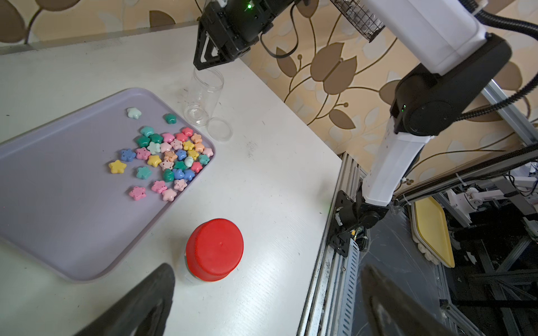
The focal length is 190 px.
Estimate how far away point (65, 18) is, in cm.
38.3
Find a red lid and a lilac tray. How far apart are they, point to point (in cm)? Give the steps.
Red lid: pixel (213, 252), depth ≈ 22.8 cm
Lilac tray: pixel (71, 217), depth ≈ 27.0 cm
Offset in the image plane ≈ 22.0 cm
Depth offset = 27.0 - 22.8 = 4.2 cm
Total distance = √(offset in the image plane² + depth offset²) = √(22.0² + 4.2²) = 22.4 cm
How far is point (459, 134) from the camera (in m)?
0.590
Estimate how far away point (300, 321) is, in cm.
37.4
